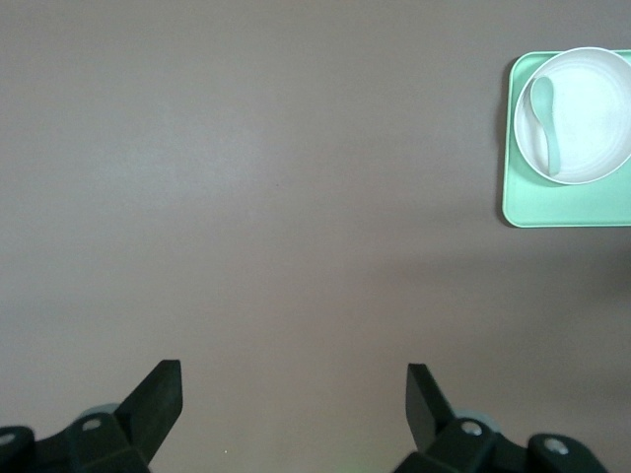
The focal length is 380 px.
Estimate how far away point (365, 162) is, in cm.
60.3
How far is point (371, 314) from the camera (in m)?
0.64
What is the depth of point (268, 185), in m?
0.61
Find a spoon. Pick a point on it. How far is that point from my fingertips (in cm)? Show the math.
Where the fingertips would meet: at (294, 385), depth ≈ 16.4 cm
Spoon: at (542, 91), depth ≈ 58.3 cm
Forward = object depth - fingertip depth = 58.3 - 16.4 = 41.9 cm
Right of the fingertips ≈ 35.5 cm
Down from the fingertips ≈ -29.3 cm
Distance = √(forward² + right² + down²) = √(41.9² + 35.5² + (-29.3)²) = 62.2 cm
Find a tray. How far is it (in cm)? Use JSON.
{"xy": [533, 201], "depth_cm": 60.8}
